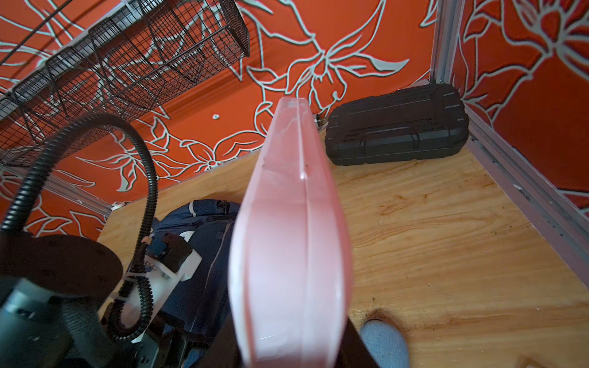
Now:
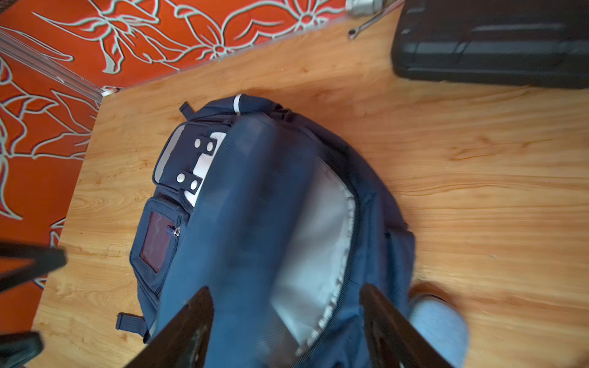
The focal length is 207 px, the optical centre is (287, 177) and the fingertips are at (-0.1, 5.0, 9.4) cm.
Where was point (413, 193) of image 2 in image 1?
[361, 245]
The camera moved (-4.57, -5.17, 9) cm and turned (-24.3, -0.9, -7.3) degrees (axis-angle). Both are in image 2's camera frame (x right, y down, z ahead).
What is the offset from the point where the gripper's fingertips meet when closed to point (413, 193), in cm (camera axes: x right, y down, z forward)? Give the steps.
Match in image 1: (361, 245)
Lens distortion: small
Without the rotation = (361, 245) rotated by (24.3, 0.9, 7.3) degrees = (357, 164)
Parallax in x = 357 - 413 = -56 px
Pixels from centre = 357 - 287 = 70 px
Depth = (focal length * move right - pixels from centre * move ahead) / parallax = (207 * (-4.57) - 70 * 9) / (-56) = (-945.99 - 630) / (-56) = -1575.99 / (-56) = 28.1 cm
Right of the camera = (x - centre x) * depth / focal length = (413 - 287) * 28.1 / 207 = 17.1 cm
Down from the camera = (y - centre y) * depth / focal length = (193 - 177) * 28.1 / 207 = 2.2 cm
From the fingertips = (right, down, depth) - fingertips = (17.1, 2.2, 28.1) - (-0.1, 5.0, 9.4) = (17.2, -2.8, 18.7) cm
Between the fingers? no
